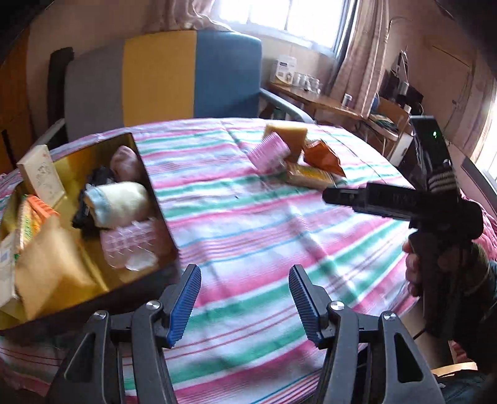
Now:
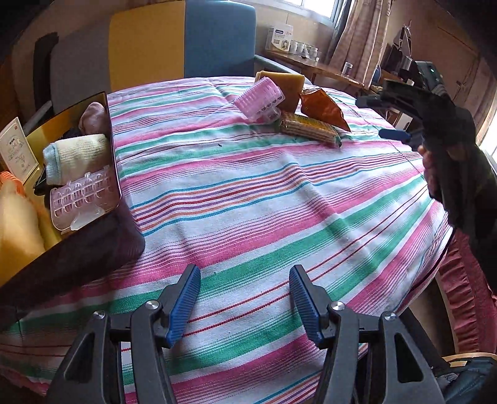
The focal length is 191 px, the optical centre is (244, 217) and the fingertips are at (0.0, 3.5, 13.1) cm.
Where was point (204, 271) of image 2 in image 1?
[231, 299]
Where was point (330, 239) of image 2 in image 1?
[322, 276]
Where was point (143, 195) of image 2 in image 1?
[179, 240]
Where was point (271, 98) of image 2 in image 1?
[279, 152]
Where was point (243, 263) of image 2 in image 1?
[259, 294]
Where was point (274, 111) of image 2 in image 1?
[280, 163]
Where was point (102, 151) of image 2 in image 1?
[144, 203]
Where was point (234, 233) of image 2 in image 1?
[251, 272]
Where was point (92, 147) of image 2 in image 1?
[136, 199]
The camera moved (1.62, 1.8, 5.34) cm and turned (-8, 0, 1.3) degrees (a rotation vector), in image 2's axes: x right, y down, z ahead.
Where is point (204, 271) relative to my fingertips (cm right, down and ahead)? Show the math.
Same point in image 1: (231, 299)
Lens distortion: small
With the camera's turn undone = (231, 299) rotated by (8, 0, -1.3) degrees = (233, 269)
Disparity in x = 233 - 204 = 29 px
Pixels from centre = 233 - 244 = -11 px
Depth = (focal length · move right - pixels from centre · move ahead) / disparity = (191 · 1.62 - (-11) · 5.34) / 29 = (309.42 - (-58.74)) / 29 = 368.16 / 29 = 12.7 cm
Right of the camera ≈ -2.8 cm
Down from the camera ≈ 3.8 cm
Offset = (right, down, depth) - fingertips = (-2.8, 3.8, 12.7) - (0.0, 3.5, 13.1) = (-2.8, 0.3, -0.4) cm
Between the fingers? maybe
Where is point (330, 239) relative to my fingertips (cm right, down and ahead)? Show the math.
Same point in image 1: (322, 276)
Lens distortion: small
With the camera's turn undone = (322, 276) rotated by (8, 0, -1.3) degrees = (321, 246)
Disparity in x = 321 - 330 = -9 px, too small to triangulate
Depth ≈ 15.0 cm
Right of the camera ≈ 7.3 cm
Down from the camera ≈ 1.9 cm
Offset = (right, down, depth) - fingertips = (7.3, 1.9, 15.0) - (0.0, 3.5, 13.1) = (7.3, -1.6, 1.9) cm
Between the fingers? no
